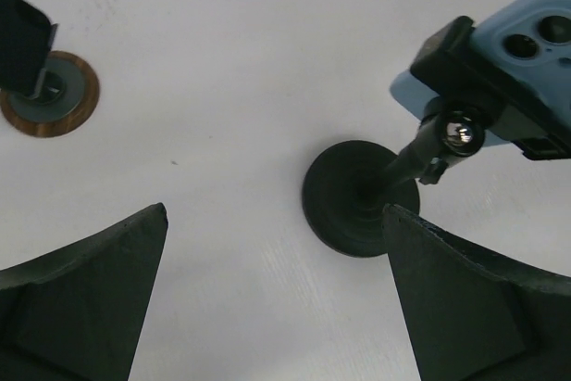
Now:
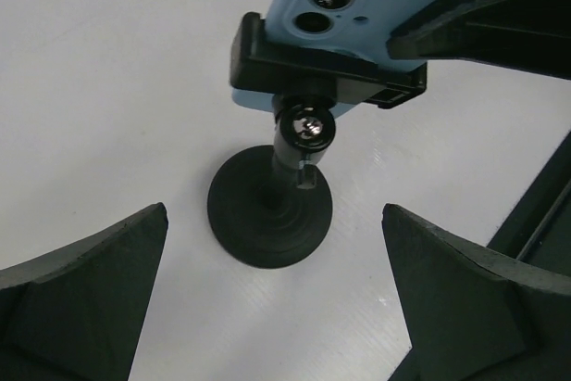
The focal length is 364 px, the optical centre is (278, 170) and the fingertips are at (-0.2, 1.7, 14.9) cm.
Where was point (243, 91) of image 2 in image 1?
[414, 80]
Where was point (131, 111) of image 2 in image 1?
[283, 73]
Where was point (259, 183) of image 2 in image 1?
[361, 173]
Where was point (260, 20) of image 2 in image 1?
[470, 27]
